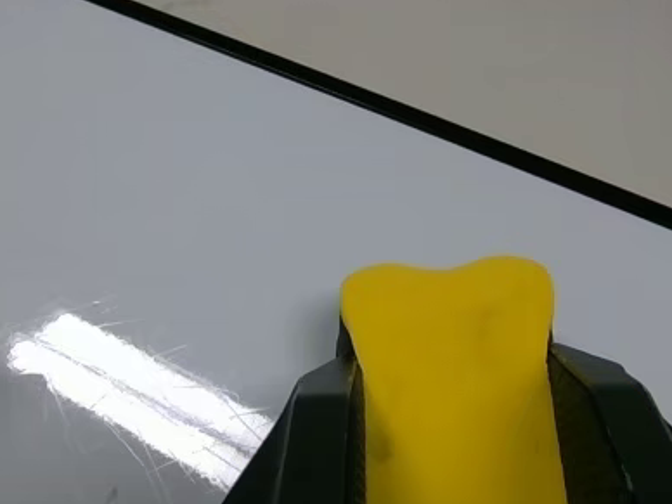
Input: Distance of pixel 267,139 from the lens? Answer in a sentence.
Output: Its depth is about 14.0 cm.
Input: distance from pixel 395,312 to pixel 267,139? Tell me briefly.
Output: 5.4 cm or so.
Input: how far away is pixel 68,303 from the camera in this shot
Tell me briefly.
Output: Around 12.4 cm.
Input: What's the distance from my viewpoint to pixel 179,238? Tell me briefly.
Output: 12.9 cm from the camera.
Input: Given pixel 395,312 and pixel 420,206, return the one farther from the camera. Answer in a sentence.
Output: The farther one is pixel 420,206.
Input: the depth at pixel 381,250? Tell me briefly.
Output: 12.7 cm.
